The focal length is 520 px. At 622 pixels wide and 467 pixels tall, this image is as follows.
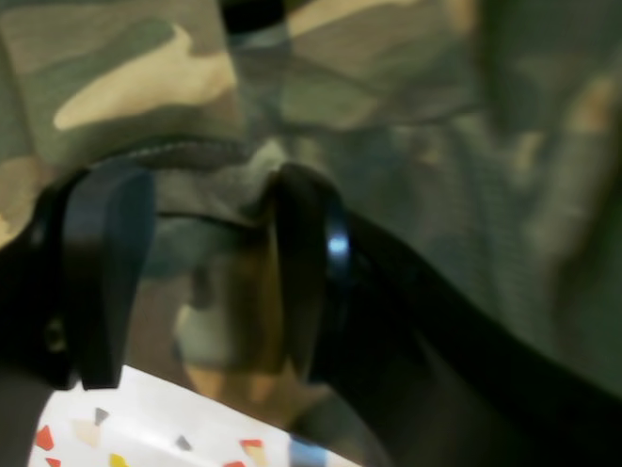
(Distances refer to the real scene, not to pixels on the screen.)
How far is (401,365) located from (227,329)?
0.08m

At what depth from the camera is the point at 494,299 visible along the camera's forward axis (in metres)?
0.13

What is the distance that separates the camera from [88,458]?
17.0 cm

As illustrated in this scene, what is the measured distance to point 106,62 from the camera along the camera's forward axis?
113 millimetres

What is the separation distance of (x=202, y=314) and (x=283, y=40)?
75mm

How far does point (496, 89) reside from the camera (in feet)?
0.40

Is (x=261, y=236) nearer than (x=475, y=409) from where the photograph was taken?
No

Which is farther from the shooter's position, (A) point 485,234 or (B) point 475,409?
(A) point 485,234

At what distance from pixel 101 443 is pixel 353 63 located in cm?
14.5

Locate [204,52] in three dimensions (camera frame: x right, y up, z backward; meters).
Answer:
(-0.024, 0.042, -0.115)

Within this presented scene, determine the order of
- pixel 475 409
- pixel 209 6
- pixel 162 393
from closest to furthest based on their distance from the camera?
pixel 475 409, pixel 209 6, pixel 162 393

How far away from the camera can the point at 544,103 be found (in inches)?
4.75

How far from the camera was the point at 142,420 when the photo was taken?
16.3 centimetres

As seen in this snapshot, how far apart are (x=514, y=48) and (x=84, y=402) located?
159 mm

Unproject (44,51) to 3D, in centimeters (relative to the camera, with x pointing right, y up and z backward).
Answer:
(-6.2, 4.3, -10.9)

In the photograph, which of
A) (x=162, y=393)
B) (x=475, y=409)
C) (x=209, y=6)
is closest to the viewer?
(x=475, y=409)

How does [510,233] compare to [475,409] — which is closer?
[475,409]

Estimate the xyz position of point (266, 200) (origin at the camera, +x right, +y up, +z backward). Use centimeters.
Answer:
(-1.1, 0.8, -12.8)

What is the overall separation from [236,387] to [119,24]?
0.340 feet

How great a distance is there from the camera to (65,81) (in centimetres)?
11.2

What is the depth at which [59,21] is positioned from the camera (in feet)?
0.36

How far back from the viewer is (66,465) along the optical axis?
17.3cm

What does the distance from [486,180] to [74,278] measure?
0.09 meters
